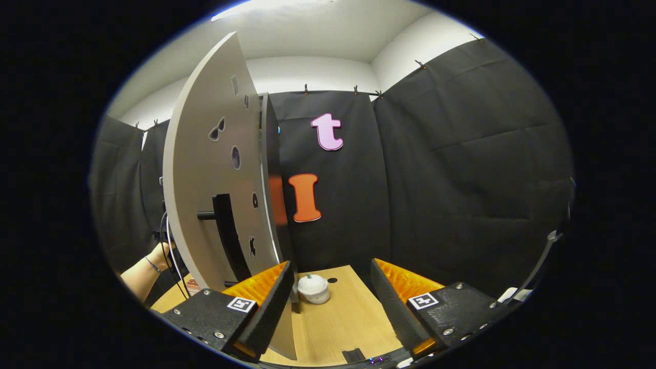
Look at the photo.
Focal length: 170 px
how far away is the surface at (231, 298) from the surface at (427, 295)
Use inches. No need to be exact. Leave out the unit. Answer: 4
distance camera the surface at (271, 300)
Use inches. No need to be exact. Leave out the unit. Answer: 3
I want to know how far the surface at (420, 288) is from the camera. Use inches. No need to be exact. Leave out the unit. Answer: 3
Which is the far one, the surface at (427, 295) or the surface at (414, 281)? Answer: surface at (414, 281)
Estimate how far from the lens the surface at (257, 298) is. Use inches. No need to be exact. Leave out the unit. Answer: 3
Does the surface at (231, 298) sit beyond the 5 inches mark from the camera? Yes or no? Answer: no
